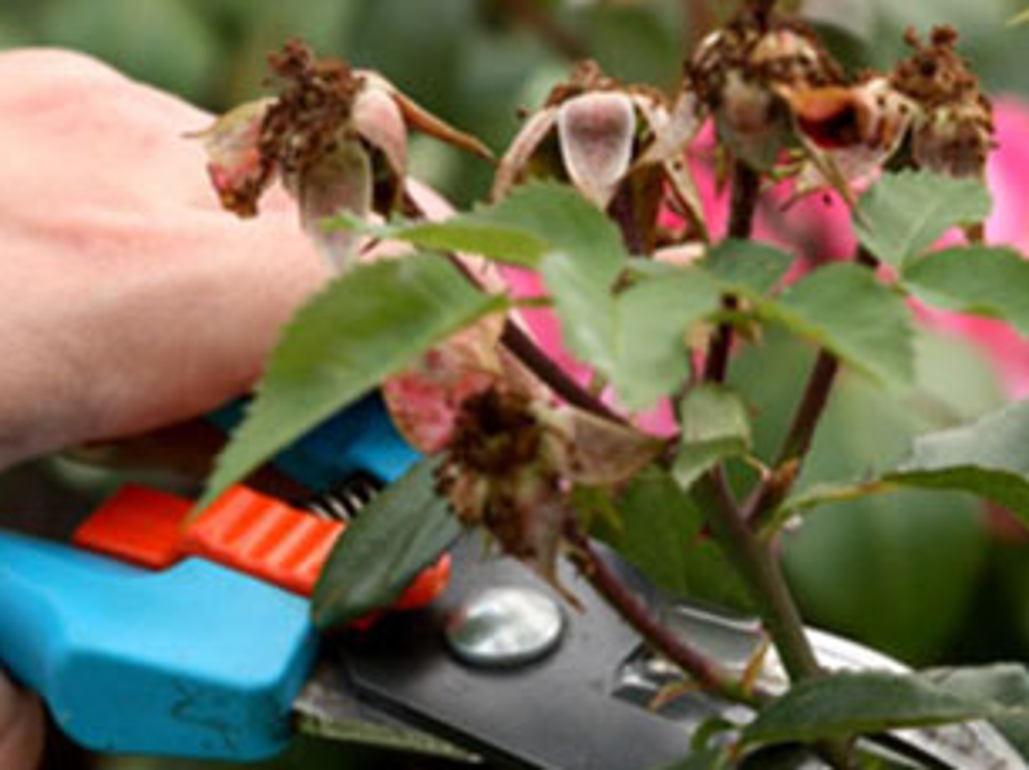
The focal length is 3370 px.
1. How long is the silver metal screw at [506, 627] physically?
1.5 centimetres.
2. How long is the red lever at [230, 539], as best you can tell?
5.1 centimetres.
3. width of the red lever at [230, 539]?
1.1 centimetres.
